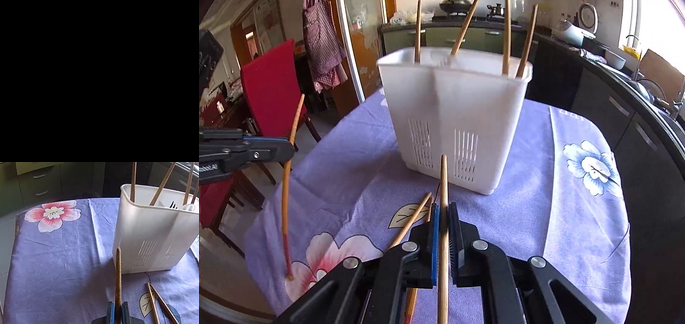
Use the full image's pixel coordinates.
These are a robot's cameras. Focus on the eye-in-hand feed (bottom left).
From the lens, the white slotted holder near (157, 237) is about 21.2 cm away.
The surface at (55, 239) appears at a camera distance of 34.5 cm.
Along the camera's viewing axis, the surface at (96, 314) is 22.7 cm out.
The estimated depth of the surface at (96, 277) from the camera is 27.8 cm.
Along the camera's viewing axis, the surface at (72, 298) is 24.6 cm out.
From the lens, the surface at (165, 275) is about 28.7 cm away.
